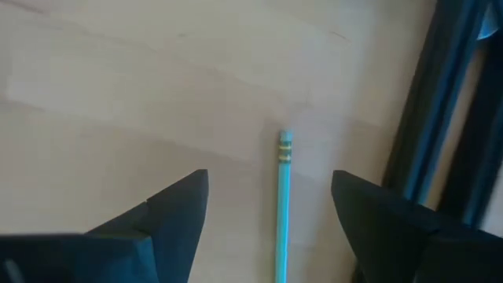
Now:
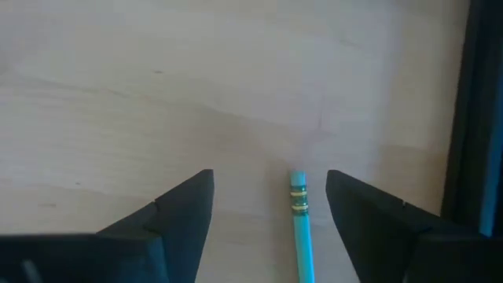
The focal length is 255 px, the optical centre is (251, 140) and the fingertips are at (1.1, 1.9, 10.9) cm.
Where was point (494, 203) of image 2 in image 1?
[418, 171]
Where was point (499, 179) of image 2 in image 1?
[423, 156]
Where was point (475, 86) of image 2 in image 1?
[423, 82]
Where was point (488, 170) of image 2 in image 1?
[419, 147]
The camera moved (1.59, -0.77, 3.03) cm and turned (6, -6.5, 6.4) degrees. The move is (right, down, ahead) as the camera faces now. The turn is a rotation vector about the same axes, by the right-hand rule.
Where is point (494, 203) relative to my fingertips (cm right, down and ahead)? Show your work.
Match in image 1: (418, 171)
Lens distortion: small
Without the rotation = (418, 171) rotated by (-6, 6.5, -6.4) degrees = (470, 180)
Parallax in x = 470 − 494 = -24 px
Pixels from centre = 470 − 251 = 219 px
Depth = (focal length × move right − pixels from centre × move ahead) / parallax = (255 × 1.59 − 219 × 3.03) / (-24) = (405.45 − 663.57) / (-24) = -258.12 / (-24) = 10.8 cm
Right of the camera ≈ 10.5 cm
Down from the camera ≈ 2.7 cm
Offset = (right, down, depth) − fingertips = (10.5, 2.7, 10.8) − (1.1, 1.9, 10.9) = (9.4, 0.8, -0.1) cm
Would the fingertips close on that exact spot? no
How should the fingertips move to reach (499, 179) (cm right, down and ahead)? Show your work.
Match in image 1: (423, 156)
Lens distortion: small
Without the rotation = (423, 156) rotated by (-6, 6.5, -6.4) degrees = (473, 163)
Parallax in x = 473 − 499 = -26 px
Pixels from centre = 473 − 251 = 222 px
Depth = (focal length × move right − pixels from centre × move ahead) / parallax = (255 × 1.59 − 222 × 3.03) / (-26) = (405.45 − 672.66) / (-26) = -267.21 / (-26) = 10.3 cm
Right of the camera ≈ 10.2 cm
Down from the camera ≈ 1.6 cm
Offset = (right, down, depth) − fingertips = (10.2, 1.6, 10.3) − (1.1, 1.9, 10.9) = (9.1, -0.3, -0.6) cm
Would the fingertips close on that exact spot? no
